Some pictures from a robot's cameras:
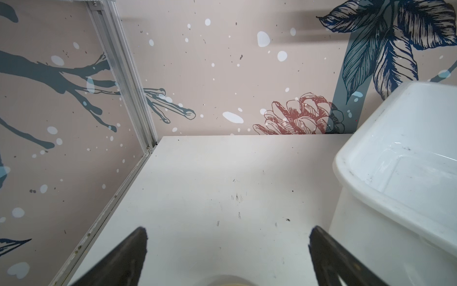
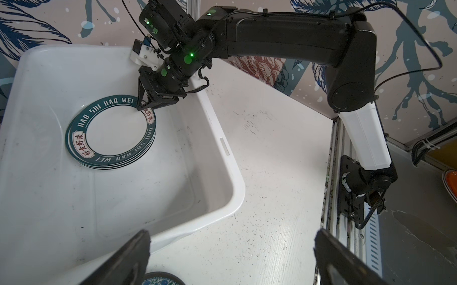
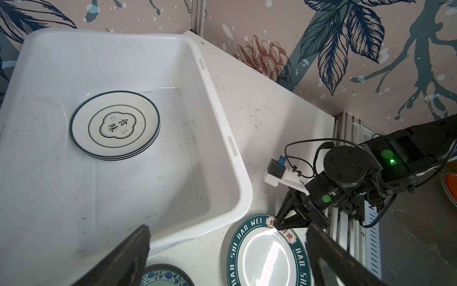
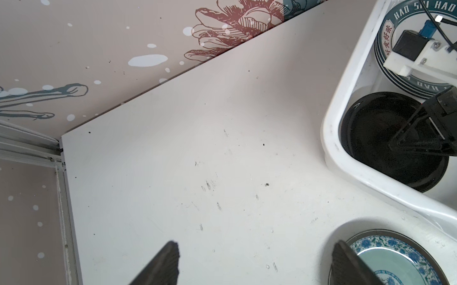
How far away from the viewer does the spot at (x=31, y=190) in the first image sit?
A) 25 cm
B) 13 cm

A) 25 cm

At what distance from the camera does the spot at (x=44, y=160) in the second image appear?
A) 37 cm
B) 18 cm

A) 37 cm

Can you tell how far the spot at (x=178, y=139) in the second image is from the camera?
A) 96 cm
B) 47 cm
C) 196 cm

B) 47 cm

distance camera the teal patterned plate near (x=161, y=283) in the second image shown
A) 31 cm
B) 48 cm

A) 31 cm

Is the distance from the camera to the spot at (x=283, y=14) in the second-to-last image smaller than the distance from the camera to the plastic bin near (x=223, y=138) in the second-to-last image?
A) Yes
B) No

B) No

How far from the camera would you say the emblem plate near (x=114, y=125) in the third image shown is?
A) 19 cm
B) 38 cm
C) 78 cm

B) 38 cm

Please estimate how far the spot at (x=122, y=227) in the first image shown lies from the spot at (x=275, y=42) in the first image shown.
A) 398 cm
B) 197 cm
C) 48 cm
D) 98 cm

C) 48 cm

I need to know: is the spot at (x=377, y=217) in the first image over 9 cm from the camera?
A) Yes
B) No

A) Yes

